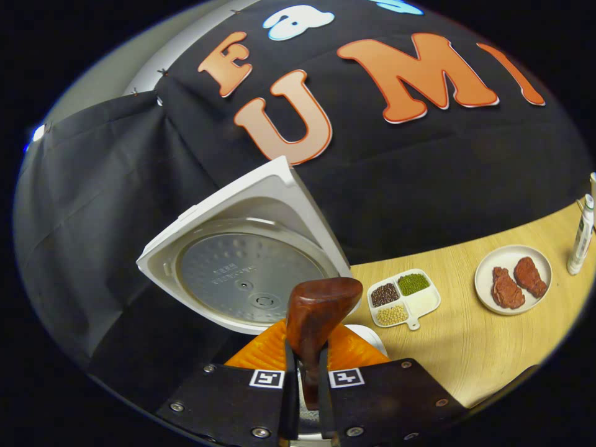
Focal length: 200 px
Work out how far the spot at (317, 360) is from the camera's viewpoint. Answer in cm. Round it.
About 9 centimeters.

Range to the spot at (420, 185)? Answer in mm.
It's roughly 452 millimeters from the lens.

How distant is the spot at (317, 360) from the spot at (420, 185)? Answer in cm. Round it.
About 53 centimeters apart.

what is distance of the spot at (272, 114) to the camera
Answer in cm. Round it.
Roughly 49 centimeters from the viewpoint.

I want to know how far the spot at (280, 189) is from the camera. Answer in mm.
It's 132 millimeters away.

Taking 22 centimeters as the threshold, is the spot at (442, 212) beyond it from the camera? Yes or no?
yes

